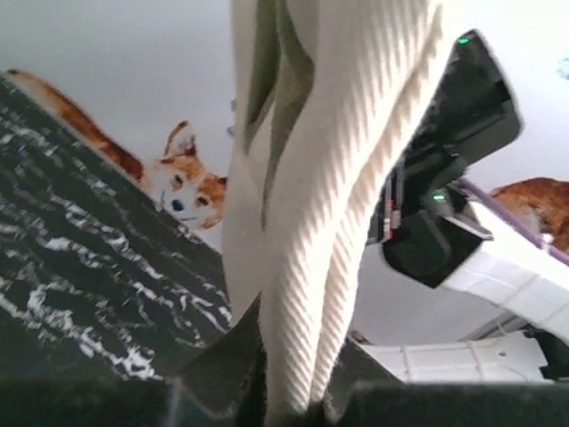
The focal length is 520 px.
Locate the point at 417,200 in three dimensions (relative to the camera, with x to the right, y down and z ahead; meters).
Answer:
(0.086, -0.008, 0.336)

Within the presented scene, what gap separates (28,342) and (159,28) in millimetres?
433

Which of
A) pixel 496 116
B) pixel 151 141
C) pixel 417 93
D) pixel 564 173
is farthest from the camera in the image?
pixel 151 141

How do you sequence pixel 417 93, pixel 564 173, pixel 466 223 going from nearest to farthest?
pixel 417 93 → pixel 466 223 → pixel 564 173

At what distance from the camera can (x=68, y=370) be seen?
47.3 centimetres

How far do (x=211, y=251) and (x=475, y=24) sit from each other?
446 mm

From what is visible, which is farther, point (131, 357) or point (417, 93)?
point (131, 357)

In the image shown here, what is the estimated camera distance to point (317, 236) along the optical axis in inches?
3.06

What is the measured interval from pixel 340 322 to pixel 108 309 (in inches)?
20.13

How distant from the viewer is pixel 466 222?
1.193ft

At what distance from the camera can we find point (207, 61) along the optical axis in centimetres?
70.2

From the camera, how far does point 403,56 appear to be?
2.84 inches

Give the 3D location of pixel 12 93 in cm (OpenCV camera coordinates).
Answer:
(-34.7, -15.3, 66.9)

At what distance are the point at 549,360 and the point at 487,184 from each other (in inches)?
11.19

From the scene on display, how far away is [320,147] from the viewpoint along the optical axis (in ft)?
0.248

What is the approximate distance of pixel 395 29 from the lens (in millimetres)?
70

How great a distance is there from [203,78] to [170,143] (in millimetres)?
111

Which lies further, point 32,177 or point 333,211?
point 32,177

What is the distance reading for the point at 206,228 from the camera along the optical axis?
81.5 cm

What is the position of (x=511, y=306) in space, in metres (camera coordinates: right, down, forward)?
(0.180, 0.074, 0.406)

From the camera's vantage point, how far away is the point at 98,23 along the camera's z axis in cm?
70.6

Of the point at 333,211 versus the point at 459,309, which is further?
the point at 459,309

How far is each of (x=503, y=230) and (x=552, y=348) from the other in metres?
0.160
